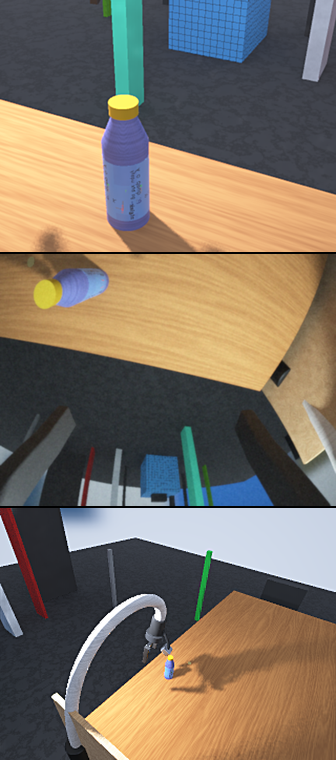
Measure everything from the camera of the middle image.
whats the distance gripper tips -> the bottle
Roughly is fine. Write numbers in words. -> sixteen centimetres
